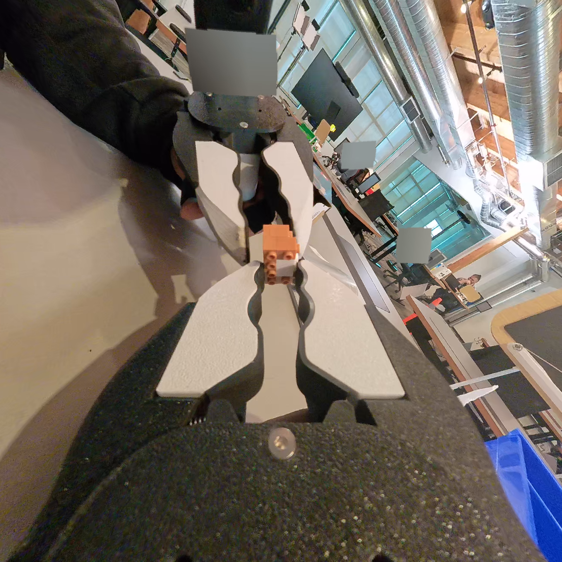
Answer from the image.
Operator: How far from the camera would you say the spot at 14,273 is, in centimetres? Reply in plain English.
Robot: Along the camera's viewing axis, the spot at 14,273 is 13.1 cm out.
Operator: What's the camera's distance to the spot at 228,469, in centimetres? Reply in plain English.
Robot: Along the camera's viewing axis, the spot at 228,469 is 4.6 cm out.
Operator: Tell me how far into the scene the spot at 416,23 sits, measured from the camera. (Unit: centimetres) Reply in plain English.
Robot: In this image, the depth of the spot at 416,23 is roughly 340.6 cm.
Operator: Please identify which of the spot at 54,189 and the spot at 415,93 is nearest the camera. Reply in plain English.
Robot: Of the spot at 54,189 and the spot at 415,93, the camera is closer to the spot at 54,189.
